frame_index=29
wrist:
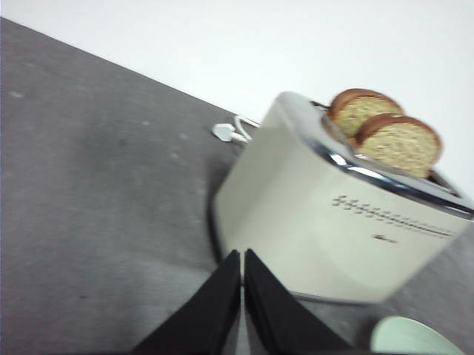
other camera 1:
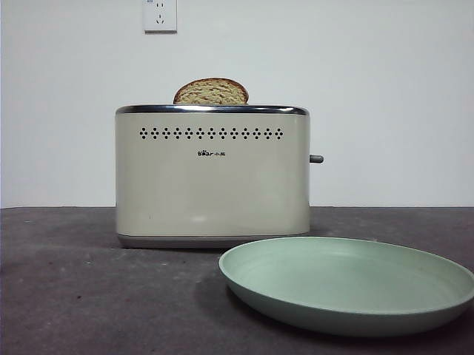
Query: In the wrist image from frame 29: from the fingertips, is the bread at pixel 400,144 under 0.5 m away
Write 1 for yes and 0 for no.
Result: 1
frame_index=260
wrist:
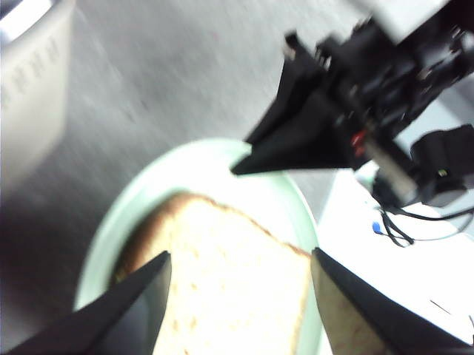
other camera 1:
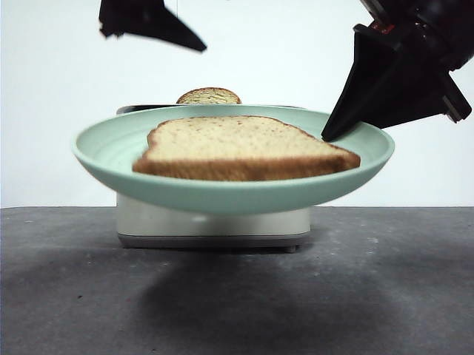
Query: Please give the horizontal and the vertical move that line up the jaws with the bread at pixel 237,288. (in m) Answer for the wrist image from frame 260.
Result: 0.004 m to the left; 0.060 m down.
